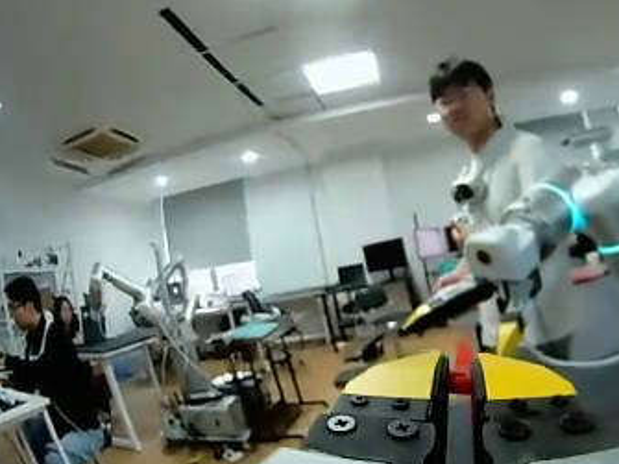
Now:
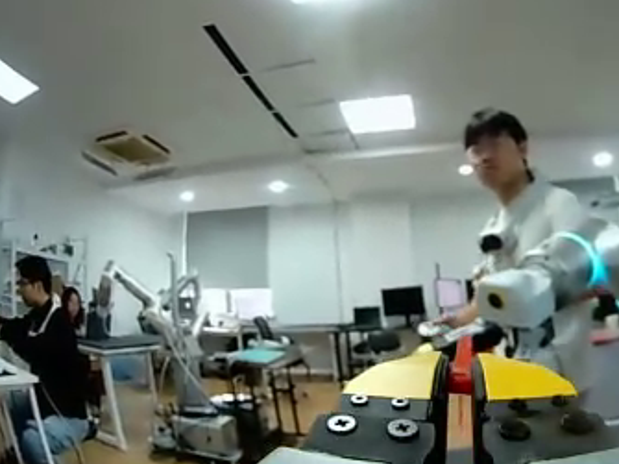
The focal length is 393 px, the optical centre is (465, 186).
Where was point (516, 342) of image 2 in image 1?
[507, 295]
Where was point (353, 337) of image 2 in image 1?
[341, 297]
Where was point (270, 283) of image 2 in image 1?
[253, 255]
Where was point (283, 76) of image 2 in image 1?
[243, 48]
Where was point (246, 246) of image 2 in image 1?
[225, 221]
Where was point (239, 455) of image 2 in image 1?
[248, 434]
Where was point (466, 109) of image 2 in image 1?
[431, 60]
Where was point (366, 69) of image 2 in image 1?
[326, 30]
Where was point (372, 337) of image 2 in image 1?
[359, 295]
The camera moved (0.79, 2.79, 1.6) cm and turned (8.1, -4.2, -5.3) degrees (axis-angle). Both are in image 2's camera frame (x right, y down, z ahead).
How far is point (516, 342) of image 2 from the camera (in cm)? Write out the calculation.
Same point in image 1: (507, 295)
Lens distortion: too large to triangulate
Depth: about 45.5 cm
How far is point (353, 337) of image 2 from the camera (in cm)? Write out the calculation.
Same point in image 1: (341, 297)
Lens distortion: too large to triangulate
Depth: about 452.7 cm
